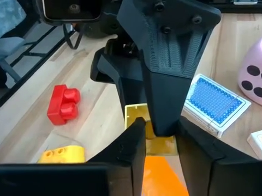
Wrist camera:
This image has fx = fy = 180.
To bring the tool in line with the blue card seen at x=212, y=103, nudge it right.
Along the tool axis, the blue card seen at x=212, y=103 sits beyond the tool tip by 136 mm.
